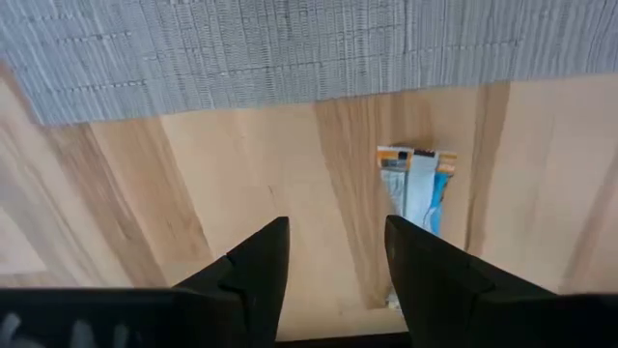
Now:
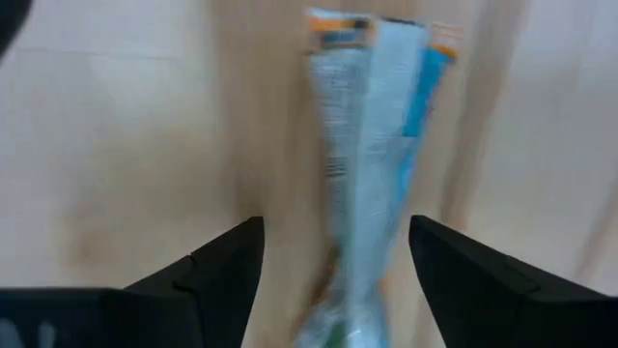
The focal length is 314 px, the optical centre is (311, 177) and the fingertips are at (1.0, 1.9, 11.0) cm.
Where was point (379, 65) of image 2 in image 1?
[412, 176]
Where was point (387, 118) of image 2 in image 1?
[420, 201]
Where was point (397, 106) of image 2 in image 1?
[424, 196]
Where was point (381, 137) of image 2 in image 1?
[418, 210]
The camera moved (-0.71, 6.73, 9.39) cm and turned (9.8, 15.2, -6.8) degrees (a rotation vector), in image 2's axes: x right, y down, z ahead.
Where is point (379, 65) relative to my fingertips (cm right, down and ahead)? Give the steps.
Match in image 1: (412, 176)
Lens distortion: small
With the camera's turn undone = (412, 176) rotated by (-9.8, -15.2, 6.8) degrees = (323, 236)
Parallax in y = 236 - 65 = 171 px
Pixels from centre = 236 - 177 = 59 px
Depth = (focal length * move down - pixels from centre * move ahead) / parallax = (314 * 6.73 - 59 * 9.39) / 171 = (2113.22 - 554.01) / 171 = 1559.21 / 171 = 9.1 cm
Right of the camera = (x - centre x) * depth / focal length = (379 - 311) * 9.1 / 314 = 2.0 cm
Down from the camera = (y - centre y) * depth / focal length = (65 - 177) * 9.1 / 314 = -3.2 cm
From the fingertips = (right, down, depth) - fingertips = (2.0, -3.2, 9.1) - (1.0, 1.9, 11.0) = (1.0, -5.1, -1.9) cm
Would the fingertips close on that exact spot? no
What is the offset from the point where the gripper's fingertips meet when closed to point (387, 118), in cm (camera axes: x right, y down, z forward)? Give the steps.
Match in image 1: (420, 201)
Lens distortion: small
With the camera's turn undone = (420, 201) rotated by (-9.8, -15.2, 6.8) degrees = (328, 261)
Parallax in y = 261 - 118 = 143 px
Pixels from centre = 261 - 177 = 84 px
Depth = (focal length * move down - pixels from centre * move ahead) / parallax = (314 * 6.73 - 84 * 9.39) / 143 = (2113.22 - 788.76) / 143 = 1324.46 / 143 = 9.3 cm
Right of the camera = (x - centre x) * depth / focal length = (387 - 311) * 9.3 / 314 = 2.3 cm
Down from the camera = (y - centre y) * depth / focal length = (118 - 177) * 9.3 / 314 = -1.7 cm
From the fingertips = (right, down, depth) - fingertips = (2.3, -1.7, 9.3) - (1.0, 1.9, 11.0) = (1.3, -3.6, -1.7) cm
Would the fingertips close on that exact spot? no
